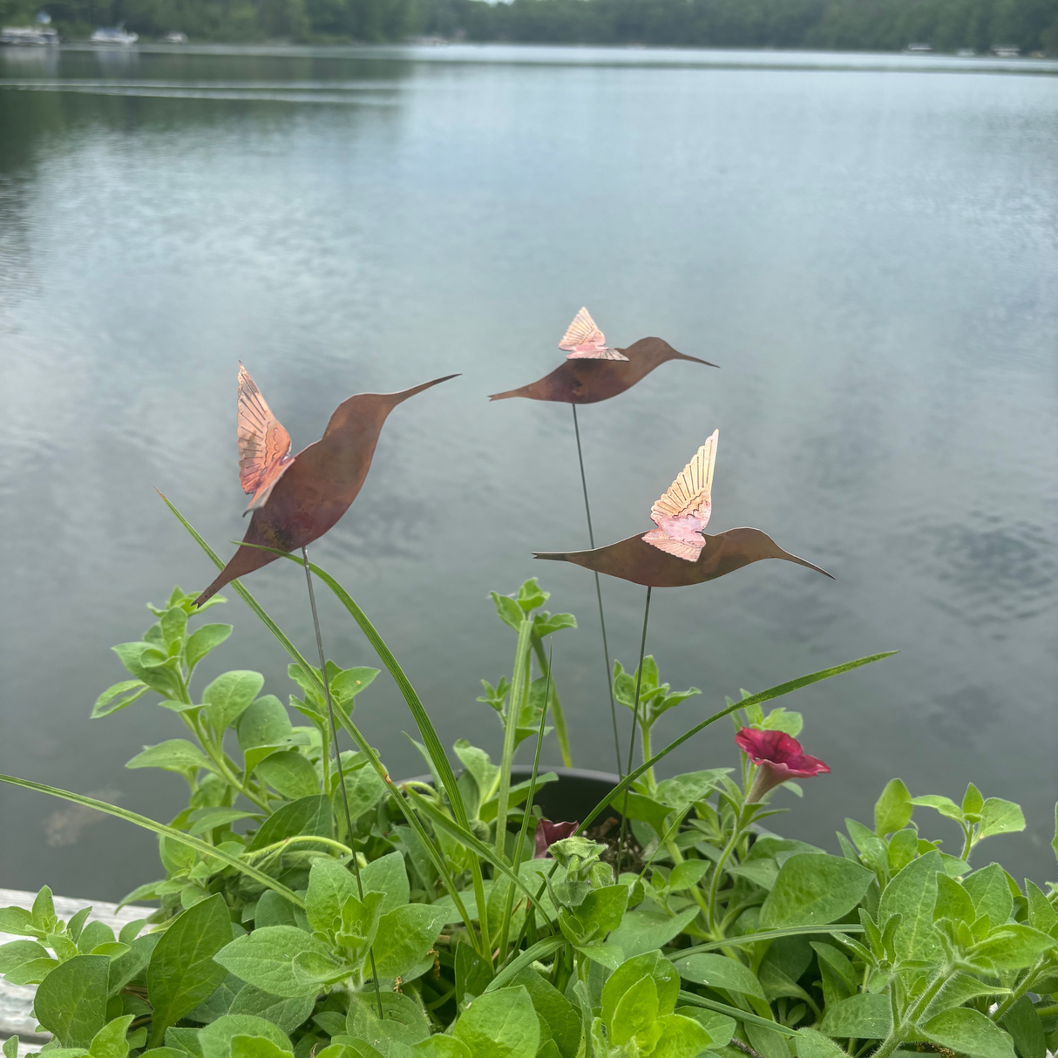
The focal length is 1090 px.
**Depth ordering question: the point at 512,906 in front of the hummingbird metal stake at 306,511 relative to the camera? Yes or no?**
no

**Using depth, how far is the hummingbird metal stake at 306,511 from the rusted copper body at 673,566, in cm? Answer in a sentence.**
From the hummingbird metal stake at 306,511 to the rusted copper body at 673,566 it is 16.9 centimeters.

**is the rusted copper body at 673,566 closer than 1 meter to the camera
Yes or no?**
yes

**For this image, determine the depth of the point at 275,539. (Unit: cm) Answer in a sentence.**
The point at 275,539 appears at a camera distance of 46.2 centimeters.

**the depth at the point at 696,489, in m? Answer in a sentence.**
The distance from the camera to the point at 696,489 is 0.525 meters.

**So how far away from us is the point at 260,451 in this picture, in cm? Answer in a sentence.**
Measured from the camera, the point at 260,451 is 49.4 centimeters away.

